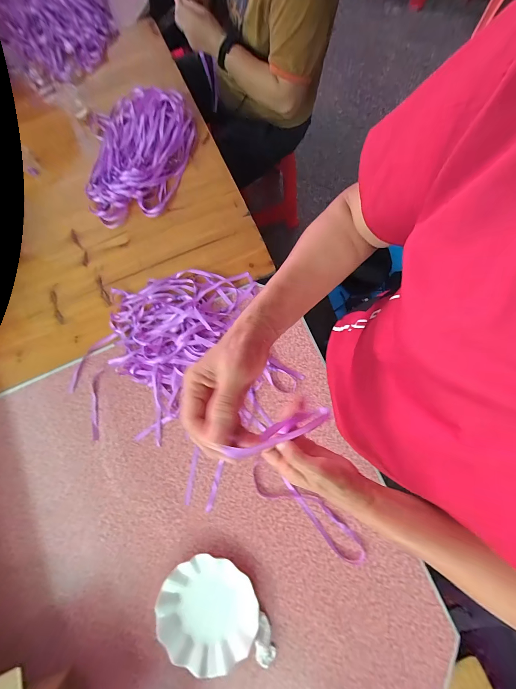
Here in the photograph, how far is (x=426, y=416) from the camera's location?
0.752 feet

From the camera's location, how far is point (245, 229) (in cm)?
66.9

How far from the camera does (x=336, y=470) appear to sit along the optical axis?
33.7 centimetres

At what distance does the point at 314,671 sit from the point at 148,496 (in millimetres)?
437

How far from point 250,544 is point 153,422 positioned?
310 millimetres

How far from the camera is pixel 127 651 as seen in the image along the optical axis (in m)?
0.530

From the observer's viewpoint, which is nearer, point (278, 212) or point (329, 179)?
point (278, 212)

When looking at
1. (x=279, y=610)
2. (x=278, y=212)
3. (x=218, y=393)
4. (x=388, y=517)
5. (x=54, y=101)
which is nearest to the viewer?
(x=218, y=393)

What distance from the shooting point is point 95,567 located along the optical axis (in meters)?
0.555

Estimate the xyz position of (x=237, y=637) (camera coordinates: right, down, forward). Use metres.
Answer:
(-0.038, 0.532, 0.518)

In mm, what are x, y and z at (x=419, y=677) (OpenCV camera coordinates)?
(289, 596, 511)

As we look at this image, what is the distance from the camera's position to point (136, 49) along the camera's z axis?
829 millimetres

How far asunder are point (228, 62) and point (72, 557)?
3.980 ft

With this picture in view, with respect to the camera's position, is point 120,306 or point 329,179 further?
point 329,179

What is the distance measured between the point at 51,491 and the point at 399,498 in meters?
0.653

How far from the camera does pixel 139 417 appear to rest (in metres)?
0.603

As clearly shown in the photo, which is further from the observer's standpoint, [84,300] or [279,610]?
[84,300]

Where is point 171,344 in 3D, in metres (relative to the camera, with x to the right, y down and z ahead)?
(-0.187, 0.000, 0.608)

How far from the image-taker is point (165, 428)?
59.6cm

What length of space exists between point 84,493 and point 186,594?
11.05 inches

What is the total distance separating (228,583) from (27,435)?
51.1cm

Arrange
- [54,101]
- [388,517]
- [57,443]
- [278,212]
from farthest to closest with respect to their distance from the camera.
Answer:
[278,212] > [54,101] > [57,443] > [388,517]

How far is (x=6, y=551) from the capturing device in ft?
1.831
